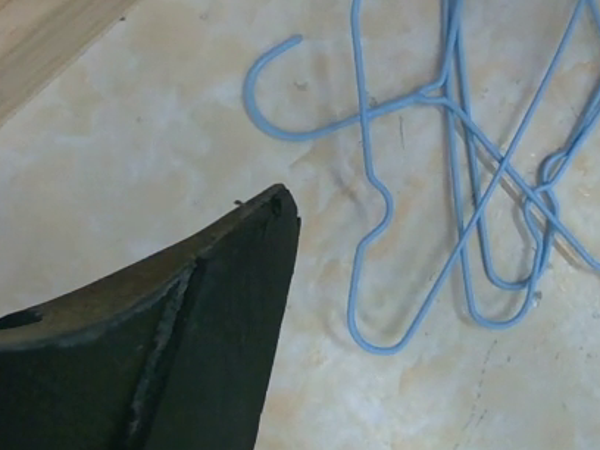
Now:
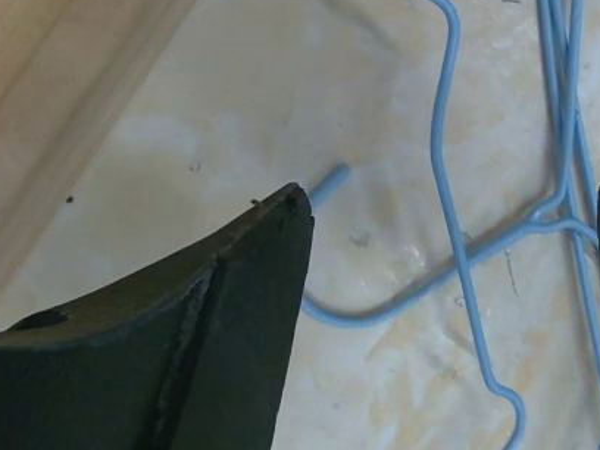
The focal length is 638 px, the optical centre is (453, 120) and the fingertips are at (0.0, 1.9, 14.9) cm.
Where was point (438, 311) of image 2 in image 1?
[347, 147]
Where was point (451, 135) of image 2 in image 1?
[370, 30]
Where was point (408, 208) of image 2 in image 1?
[337, 72]
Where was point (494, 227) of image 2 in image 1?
[394, 98]
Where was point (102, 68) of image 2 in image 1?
out of view
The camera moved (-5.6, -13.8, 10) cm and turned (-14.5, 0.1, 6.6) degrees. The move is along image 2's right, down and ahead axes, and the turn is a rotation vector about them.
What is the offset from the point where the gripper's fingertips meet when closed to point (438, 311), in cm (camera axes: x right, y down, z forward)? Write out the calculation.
Same point in image 1: (347, 147)
Lens distortion: small
With the camera's turn undone = (347, 147) rotated by (14.5, -0.1, -6.6) degrees = (338, -4)
Parallax in y = -4 - 311 = -315 px
Pixels from centre = -4 - 120 = -124 px
Depth = (focal length · move down - pixels from centre · move ahead) / parallax = (638 · (-13.8) - (-124) · 10) / (-315) = (-8804.4 - (-1240)) / (-315) = -7564.4 / (-315) = 24.0 cm
Right of the camera = (x - centre x) · depth / focal length = (438 - 453) · 24.0 / 638 = -0.6 cm
Down from the camera = (y - centre y) · depth / focal length = (311 - 120) · 24.0 / 638 = 7.2 cm
Offset = (right, down, depth) - fingertips = (-0.6, 7.2, 24.0) - (0.0, 1.9, 14.9) = (-0.6, 5.3, 9.1) cm
Between the fingers? no
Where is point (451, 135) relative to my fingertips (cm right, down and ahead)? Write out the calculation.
Same point in image 1: (370, 30)
Lens distortion: small
With the camera's turn undone = (370, 30) rotated by (14.5, -0.1, -6.6) degrees = (343, -133)
Parallax in y = -133 - 135 = -268 px
Pixels from centre = -133 - 120 = -253 px
Depth = (focal length · move down - pixels from centre · move ahead) / parallax = (638 · (-13.8) - (-253) · 10) / (-268) = (-8804.4 - (-2530)) / (-268) = -6274.4 / (-268) = 23.4 cm
Right of the camera = (x - centre x) · depth / focal length = (451 - 453) · 23.4 / 638 = -0.1 cm
Down from the camera = (y - centre y) · depth / focal length = (135 - 120) · 23.4 / 638 = 0.6 cm
Offset = (right, down, depth) - fingertips = (-0.1, 0.6, 23.4) - (0.0, 1.9, 14.9) = (-0.1, -1.3, 8.5) cm
Between the fingers? no
